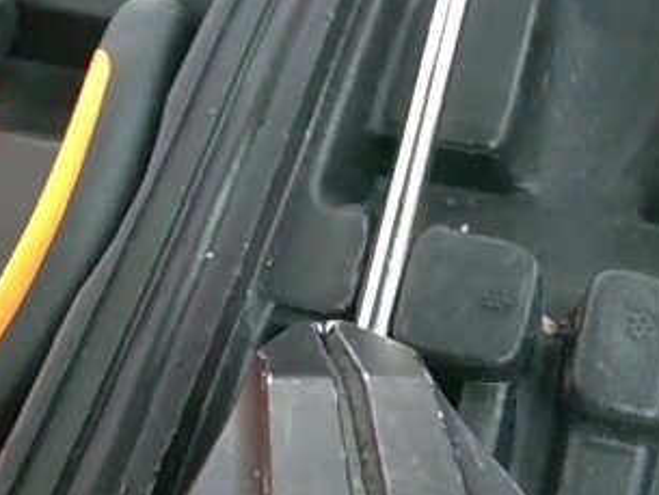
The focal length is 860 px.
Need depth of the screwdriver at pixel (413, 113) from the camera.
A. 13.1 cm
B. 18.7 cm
A

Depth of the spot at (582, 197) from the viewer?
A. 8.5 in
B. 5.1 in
B

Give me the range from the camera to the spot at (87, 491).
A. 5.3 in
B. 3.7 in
B

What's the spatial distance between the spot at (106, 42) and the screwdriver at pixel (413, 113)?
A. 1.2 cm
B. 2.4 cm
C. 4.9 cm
C

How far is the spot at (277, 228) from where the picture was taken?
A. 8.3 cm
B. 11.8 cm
B

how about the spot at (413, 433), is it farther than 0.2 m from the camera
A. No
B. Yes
A

